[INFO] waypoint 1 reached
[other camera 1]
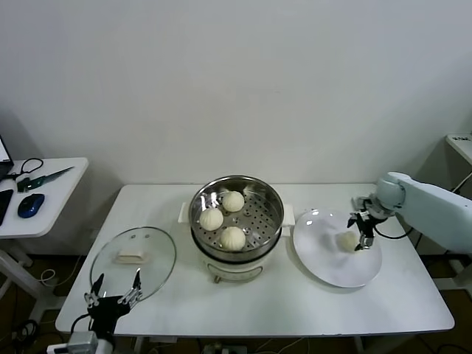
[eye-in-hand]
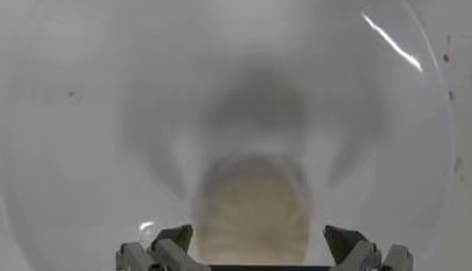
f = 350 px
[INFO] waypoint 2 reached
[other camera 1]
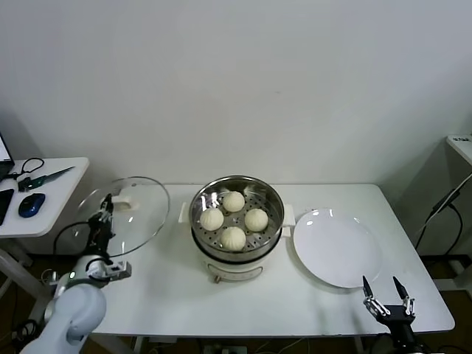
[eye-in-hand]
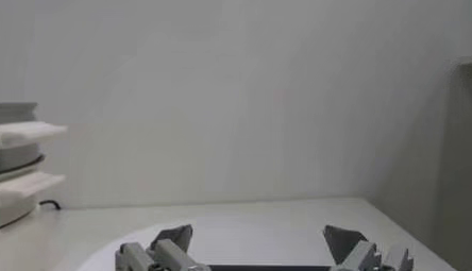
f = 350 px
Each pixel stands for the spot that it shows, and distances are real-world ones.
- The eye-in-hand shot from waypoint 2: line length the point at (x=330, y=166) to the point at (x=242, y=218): 228 mm
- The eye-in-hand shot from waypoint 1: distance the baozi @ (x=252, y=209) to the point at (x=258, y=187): 16 mm
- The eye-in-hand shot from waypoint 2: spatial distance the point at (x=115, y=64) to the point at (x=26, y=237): 391 mm
